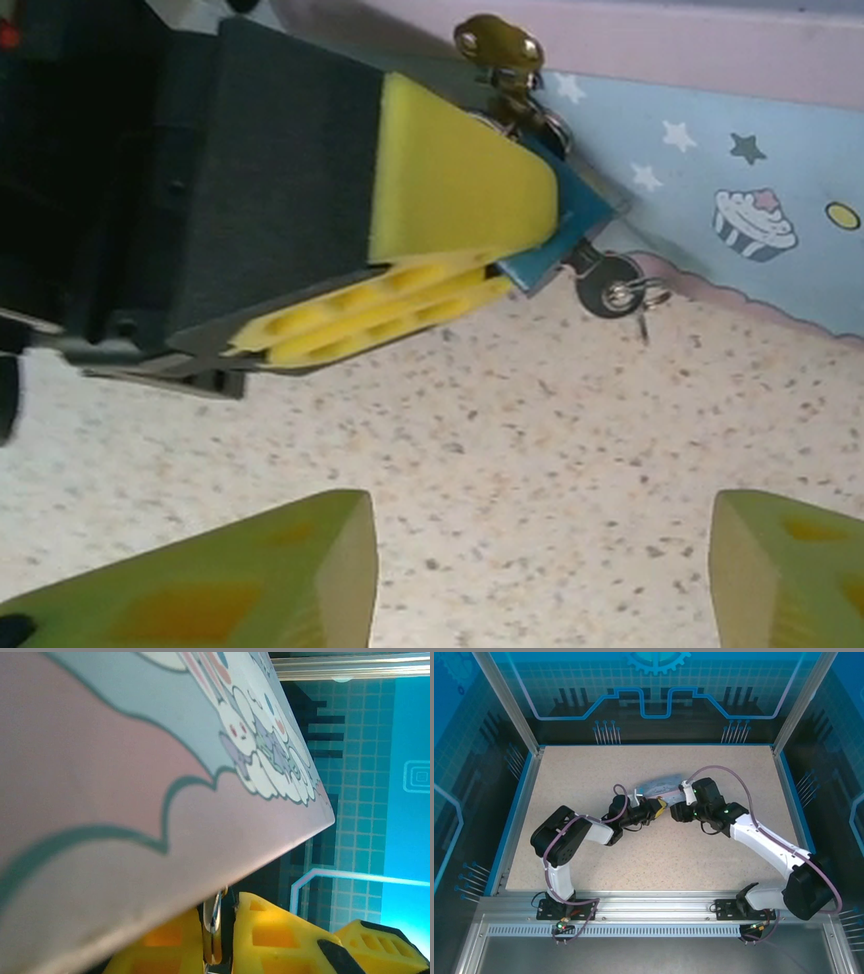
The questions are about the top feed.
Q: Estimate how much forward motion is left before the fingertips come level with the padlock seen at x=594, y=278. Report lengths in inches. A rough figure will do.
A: Close to 3 inches.
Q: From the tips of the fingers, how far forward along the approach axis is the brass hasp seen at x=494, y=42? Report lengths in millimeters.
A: About 92 millimeters.
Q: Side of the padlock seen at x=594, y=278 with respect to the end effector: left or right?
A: The answer is right.
